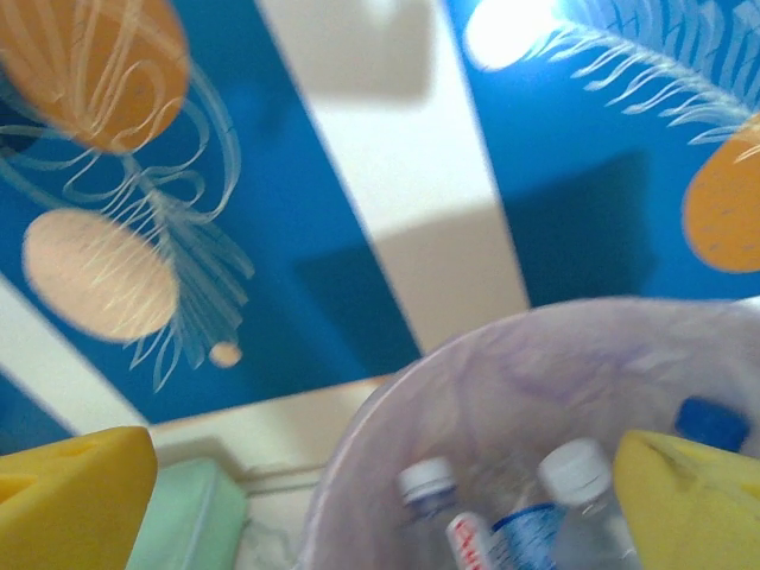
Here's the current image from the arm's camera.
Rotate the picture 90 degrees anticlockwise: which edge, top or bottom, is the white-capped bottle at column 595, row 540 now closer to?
Top.
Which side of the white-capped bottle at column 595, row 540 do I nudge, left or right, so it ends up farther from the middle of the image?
Left.
